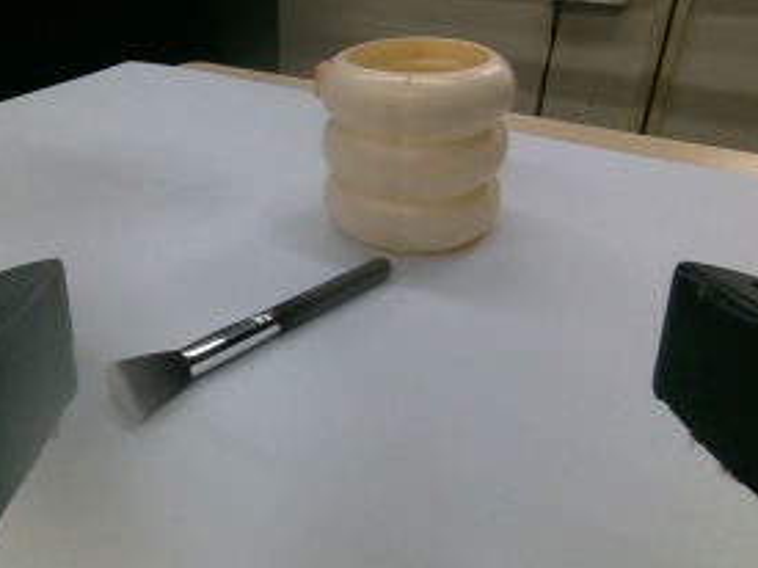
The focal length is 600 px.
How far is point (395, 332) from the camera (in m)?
0.275
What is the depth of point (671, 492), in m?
0.198
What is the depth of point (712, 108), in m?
1.332
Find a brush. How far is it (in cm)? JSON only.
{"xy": [152, 376], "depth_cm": 24.0}
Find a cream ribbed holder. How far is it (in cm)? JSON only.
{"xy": [417, 95], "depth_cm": 28.0}
